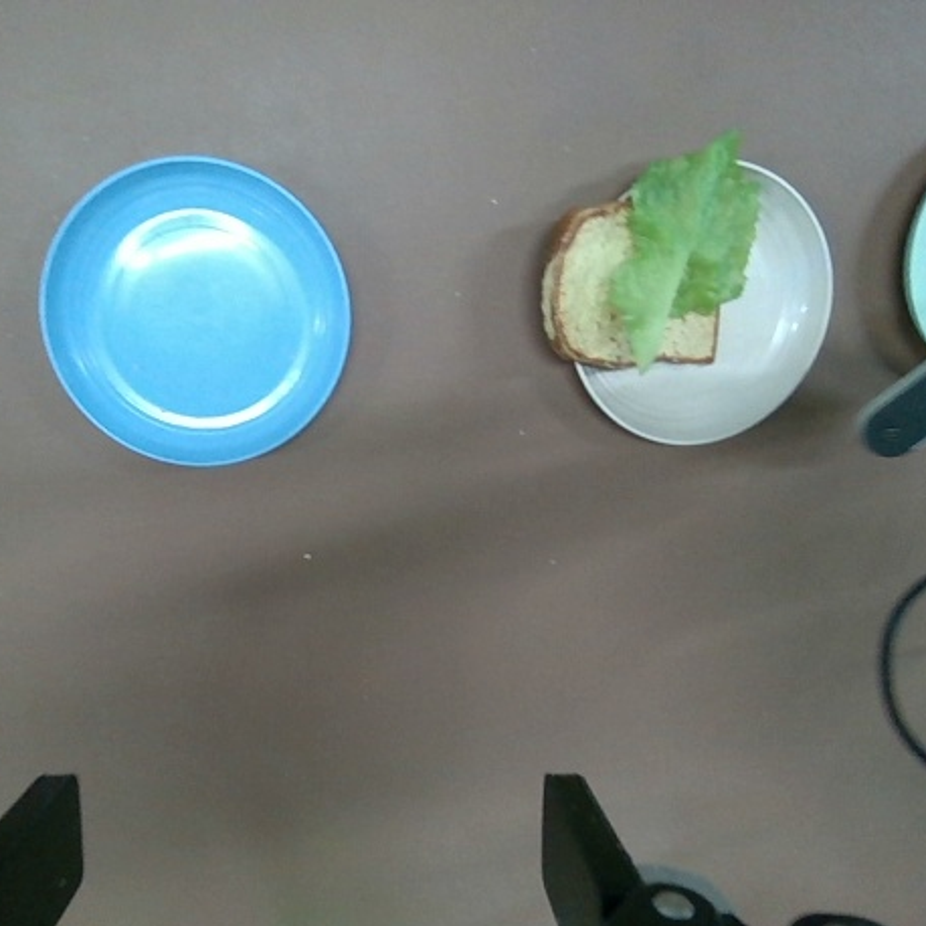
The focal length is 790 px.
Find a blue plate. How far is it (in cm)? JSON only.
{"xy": [193, 298], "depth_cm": 52.4}
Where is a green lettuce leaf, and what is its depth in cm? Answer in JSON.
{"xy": [692, 221], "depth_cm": 49.4}
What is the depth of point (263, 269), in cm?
52.4
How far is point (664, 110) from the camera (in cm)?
53.6
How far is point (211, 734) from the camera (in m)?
0.62
